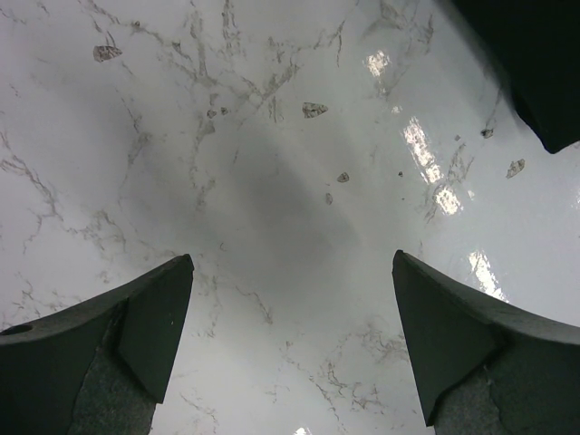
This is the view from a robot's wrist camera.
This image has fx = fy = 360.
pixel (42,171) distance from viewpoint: 150 mm.
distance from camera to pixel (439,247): 183 mm.
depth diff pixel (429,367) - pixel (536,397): 48 mm.
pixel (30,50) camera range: 135 mm.
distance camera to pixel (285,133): 156 mm.
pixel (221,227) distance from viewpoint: 167 mm.
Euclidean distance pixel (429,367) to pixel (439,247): 86 mm.
